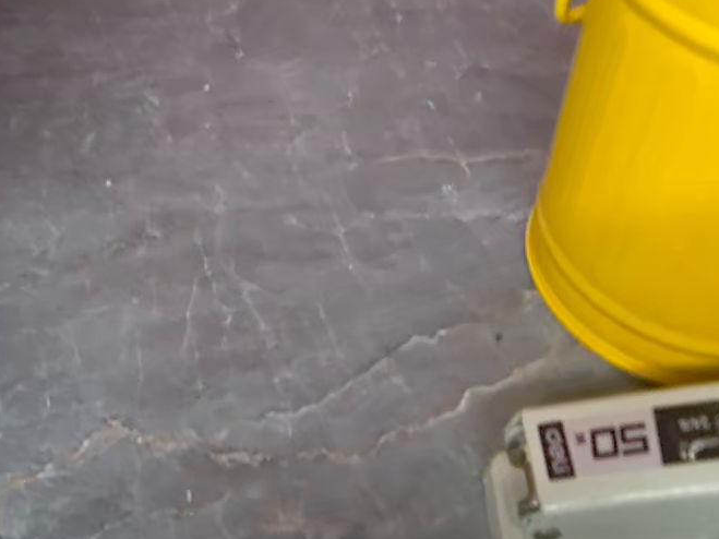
**Question:** Range to the point at (142, 63), in centimetres?
**Answer:** roughly 30.9 centimeters

**Question:** Range to the point at (153, 198), in centimetres?
**Answer:** roughly 25.8 centimeters

**Question:** Range to the point at (373, 193), in centimetres?
**Answer:** roughly 26.5 centimeters

**Question:** Range to the point at (32, 244), in centimetres?
**Answer:** roughly 24.2 centimeters

